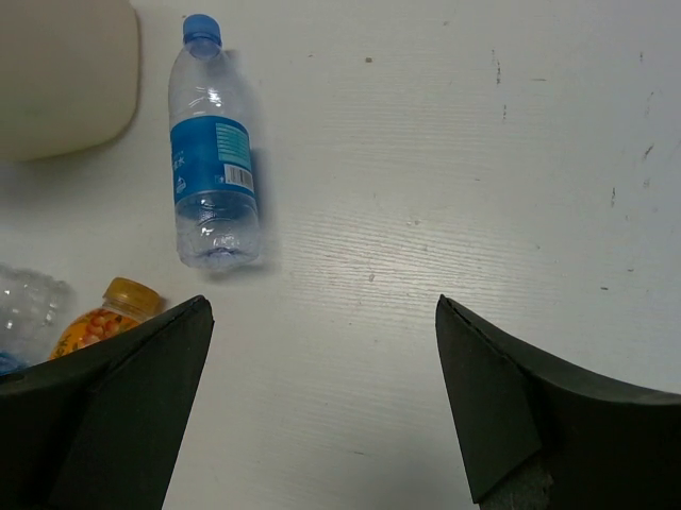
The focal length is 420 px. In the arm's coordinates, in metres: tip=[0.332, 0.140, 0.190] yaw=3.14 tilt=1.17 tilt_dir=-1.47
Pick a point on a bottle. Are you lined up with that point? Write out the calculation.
Bottle: pixel (216, 209)
Going straight down, the gripper lands at: (384, 344)
Error right in the picture ≈ -0.116 m
Error up in the picture ≈ 0.095 m
Picture right, in the arm's axes = (cos(yaw), sin(yaw)) = (cos(3.14), sin(3.14)) = (-1.000, 0.002)
Picture up, in the arm's axes = (-sin(yaw), cos(yaw)) = (-0.002, -1.000)
Move = error right * picture right + error up * picture up = -0.116 * (-1.000, 0.002) + 0.095 * (-0.002, -1.000) = (0.116, -0.095) m
New position = tip + move = (0.332, 0.140) + (0.116, -0.095) = (0.448, 0.045) m
Length of the move = sqrt(0.116^2 + (-0.095)^2) = 0.150 m
Lined up (within 0.02 m)? 0.150 >= 0.02, so no
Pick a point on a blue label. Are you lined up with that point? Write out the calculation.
Blue label: pixel (211, 148)
Going straight down, the gripper lands at: (384, 344)
Error right in the picture ≈ -0.119 m
Error up in the picture ≈ 0.141 m
Picture right, in the arm's axes = (cos(yaw), sin(yaw)) = (cos(3.14), sin(3.14)) = (-1.000, 0.002)
Picture up, in the arm's axes = (-sin(yaw), cos(yaw)) = (-0.002, -1.000)
Move = error right * picture right + error up * picture up = -0.119 * (-1.000, 0.002) + 0.141 * (-0.002, -1.000) = (0.119, -0.141) m
New position = tip + move = (0.332, 0.140) + (0.119, -0.141) = (0.451, -0.001) m
Length of the move = sqrt(0.119^2 + (-0.141)^2) = 0.185 m
Lined up (within 0.02 m)? 0.185 >= 0.02, so no
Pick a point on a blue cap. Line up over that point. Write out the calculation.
Blue cap: pixel (199, 26)
Going straight down, the gripper lands at: (384, 344)
Error right in the picture ≈ -0.149 m
Error up in the picture ≈ 0.271 m
Picture right, in the arm's axes = (cos(yaw), sin(yaw)) = (cos(3.14), sin(3.14)) = (-1.000, 0.002)
Picture up, in the arm's axes = (-sin(yaw), cos(yaw)) = (-0.002, -1.000)
Move = error right * picture right + error up * picture up = -0.149 * (-1.000, 0.002) + 0.271 * (-0.002, -1.000) = (0.148, -0.271) m
New position = tip + move = (0.332, 0.140) + (0.148, -0.271) = (0.480, -0.131) m
Length of the move = sqrt(0.148^2 + (-0.271)^2) = 0.309 m
Lined up before moving (within 0.02 m)? 0.309 >= 0.02, so no
